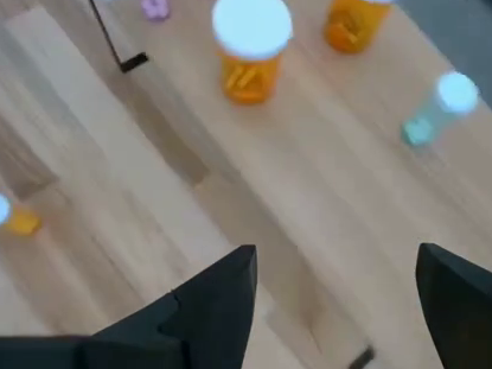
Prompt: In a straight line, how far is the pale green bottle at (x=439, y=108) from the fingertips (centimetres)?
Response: 17.0 cm

